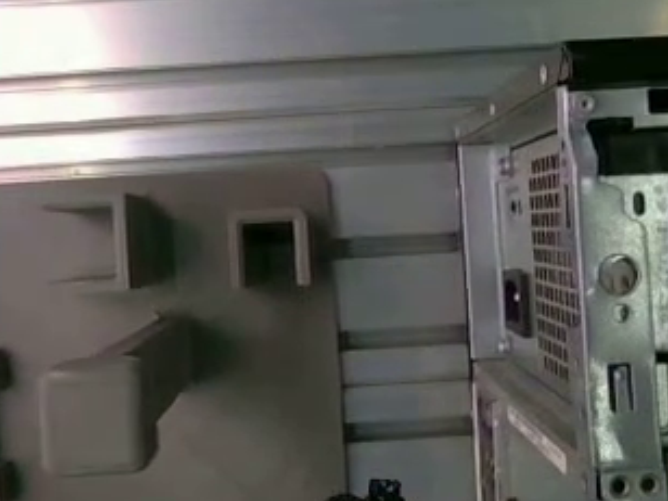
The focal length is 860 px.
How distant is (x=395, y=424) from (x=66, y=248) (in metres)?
0.162

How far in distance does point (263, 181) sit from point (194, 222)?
0.115 ft

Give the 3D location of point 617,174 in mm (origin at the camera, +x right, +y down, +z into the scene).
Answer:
(68, -18, 206)

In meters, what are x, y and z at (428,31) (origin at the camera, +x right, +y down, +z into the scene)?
(0.042, -0.097, 0.376)

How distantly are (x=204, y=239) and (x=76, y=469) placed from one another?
0.154 meters

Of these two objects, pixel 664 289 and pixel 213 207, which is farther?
pixel 213 207

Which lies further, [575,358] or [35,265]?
[35,265]

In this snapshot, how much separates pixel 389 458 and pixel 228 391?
0.076m

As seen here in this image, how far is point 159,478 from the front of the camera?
372 mm

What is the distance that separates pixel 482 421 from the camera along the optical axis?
1.187 feet

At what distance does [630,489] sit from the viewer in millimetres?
207

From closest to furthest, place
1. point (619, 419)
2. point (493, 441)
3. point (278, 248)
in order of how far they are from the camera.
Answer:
point (619, 419), point (493, 441), point (278, 248)

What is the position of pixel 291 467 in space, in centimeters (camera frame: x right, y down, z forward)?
(-1.8, 9.3, 37.4)

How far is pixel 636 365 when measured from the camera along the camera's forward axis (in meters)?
0.207

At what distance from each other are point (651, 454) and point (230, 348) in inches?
8.04

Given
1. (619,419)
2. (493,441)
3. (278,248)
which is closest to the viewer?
(619,419)

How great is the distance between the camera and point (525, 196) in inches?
12.61

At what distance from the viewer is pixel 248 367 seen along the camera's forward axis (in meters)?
0.373

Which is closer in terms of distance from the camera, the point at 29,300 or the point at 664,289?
the point at 664,289

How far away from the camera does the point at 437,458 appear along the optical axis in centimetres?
38.0

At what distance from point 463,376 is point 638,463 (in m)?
0.175

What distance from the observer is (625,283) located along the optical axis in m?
0.207

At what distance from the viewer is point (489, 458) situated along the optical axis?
0.351 metres
